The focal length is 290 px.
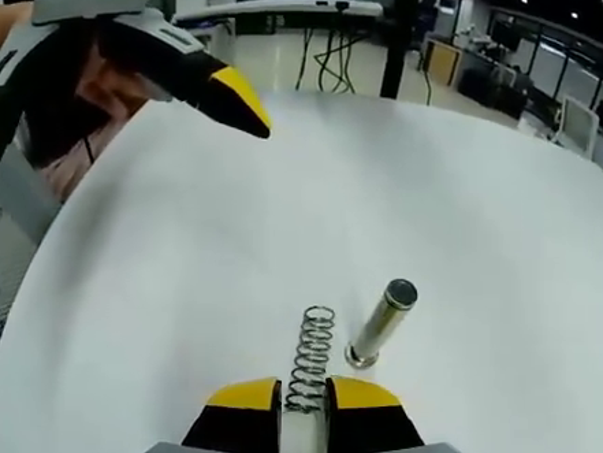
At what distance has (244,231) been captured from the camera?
185 mm

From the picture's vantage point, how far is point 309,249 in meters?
0.178

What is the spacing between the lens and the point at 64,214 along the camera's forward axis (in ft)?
0.611

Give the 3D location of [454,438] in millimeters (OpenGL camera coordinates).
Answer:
(75, -98, -96)

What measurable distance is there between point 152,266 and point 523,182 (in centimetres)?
41.6

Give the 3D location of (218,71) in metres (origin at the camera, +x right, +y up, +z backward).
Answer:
(-0.045, 0.087, -0.141)

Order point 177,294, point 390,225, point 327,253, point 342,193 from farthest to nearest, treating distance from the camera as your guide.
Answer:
point 342,193 → point 390,225 → point 327,253 → point 177,294

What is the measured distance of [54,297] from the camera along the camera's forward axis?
0.130 meters

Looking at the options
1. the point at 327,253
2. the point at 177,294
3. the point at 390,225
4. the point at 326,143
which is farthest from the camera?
the point at 326,143

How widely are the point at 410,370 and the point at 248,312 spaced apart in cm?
8.8

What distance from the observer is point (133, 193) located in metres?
0.209

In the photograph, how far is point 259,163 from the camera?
248 mm

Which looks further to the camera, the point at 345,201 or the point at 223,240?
the point at 345,201

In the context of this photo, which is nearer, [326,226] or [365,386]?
[365,386]

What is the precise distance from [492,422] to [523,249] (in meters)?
0.161

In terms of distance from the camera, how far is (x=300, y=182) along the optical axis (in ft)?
0.757

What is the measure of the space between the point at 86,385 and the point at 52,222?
0.162 metres

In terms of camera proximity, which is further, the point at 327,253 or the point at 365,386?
the point at 327,253

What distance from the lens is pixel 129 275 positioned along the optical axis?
150 mm

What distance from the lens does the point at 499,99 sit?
11.596ft

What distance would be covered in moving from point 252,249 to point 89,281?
10.8 cm

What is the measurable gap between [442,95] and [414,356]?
4.427 meters

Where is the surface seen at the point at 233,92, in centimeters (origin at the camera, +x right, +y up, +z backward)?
(-3.6, 7.3, -14.2)
